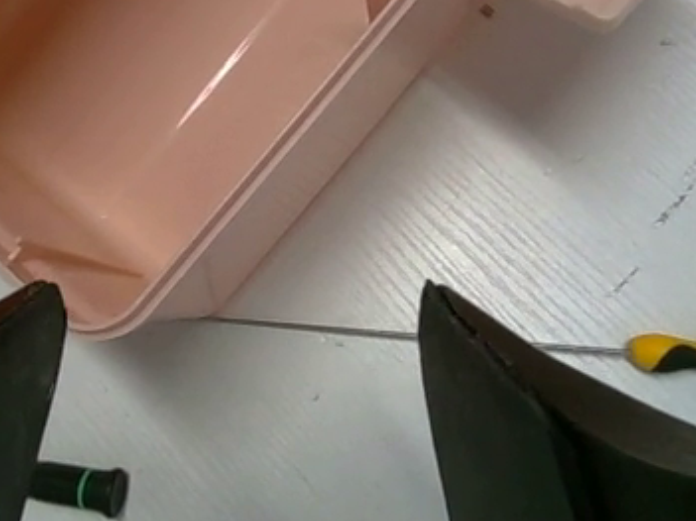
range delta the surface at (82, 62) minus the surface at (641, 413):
27cm
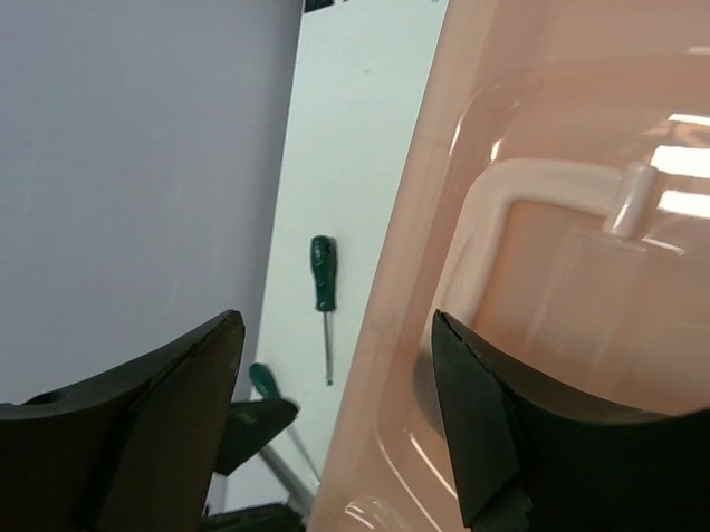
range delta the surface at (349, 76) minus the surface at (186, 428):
45cm
